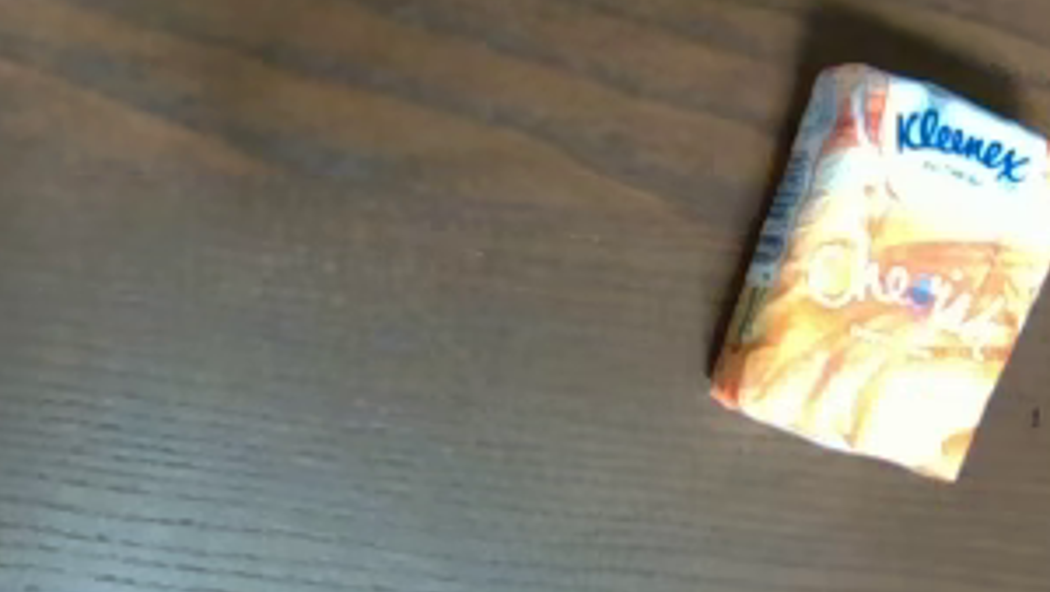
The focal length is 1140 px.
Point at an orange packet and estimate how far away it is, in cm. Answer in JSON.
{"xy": [925, 197], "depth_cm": 22.6}
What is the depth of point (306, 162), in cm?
23.7
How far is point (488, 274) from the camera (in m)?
0.24
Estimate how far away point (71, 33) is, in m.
0.23
